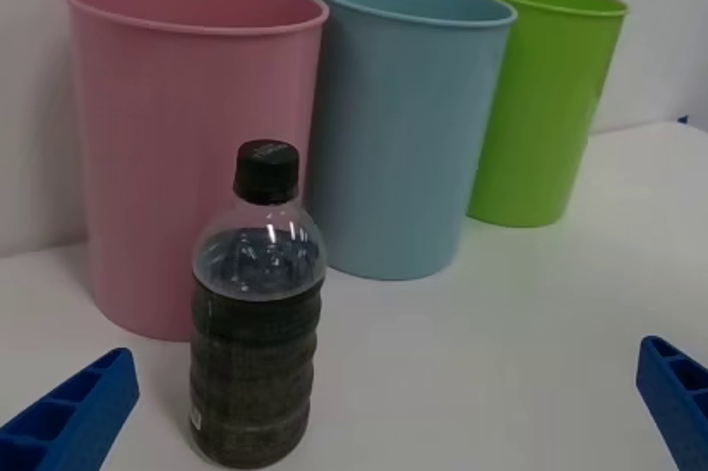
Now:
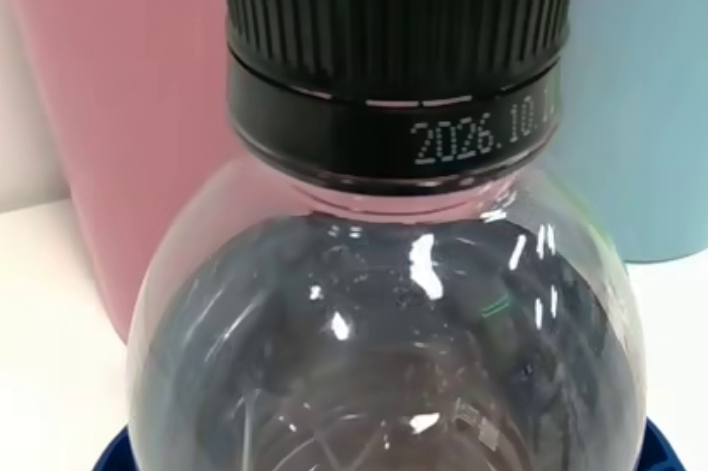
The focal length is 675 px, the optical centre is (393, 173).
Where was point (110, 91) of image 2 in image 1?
[138, 185]
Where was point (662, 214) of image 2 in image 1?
[406, 252]
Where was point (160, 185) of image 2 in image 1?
[154, 228]
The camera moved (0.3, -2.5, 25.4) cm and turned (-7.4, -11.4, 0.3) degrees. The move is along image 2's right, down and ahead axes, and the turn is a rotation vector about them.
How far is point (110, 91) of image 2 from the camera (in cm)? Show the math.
In image 1: (138, 185)
Lens distortion: small
Without the rotation = (138, 185) rotated by (7.4, 11.4, -0.3) degrees = (282, 100)
Disparity in x = 282 - 110 = 172 px
Pixels from centre = 282 - 393 = -111 px
Depth = (focal length × move right - pixels from centre × move ahead) / disparity = (675 × 0.3 - (-111) × 25.4) / 172 = (202.5 - (-2819.4)) / 172 = 3021.9 / 172 = 17.6 cm
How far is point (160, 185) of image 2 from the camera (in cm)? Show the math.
In image 1: (154, 228)
Lens distortion: small
Without the rotation = (154, 228) rotated by (7.4, 11.4, -0.3) degrees = (298, 141)
Disparity in x = 298 - 160 = 138 px
Pixels from centre = 298 - 393 = -95 px
Depth = (focal length × move right - pixels from centre × move ahead) / disparity = (675 × 0.3 - (-95) × 25.4) / 138 = (202.5 - (-2413)) / 138 = 2615.5 / 138 = 19.0 cm
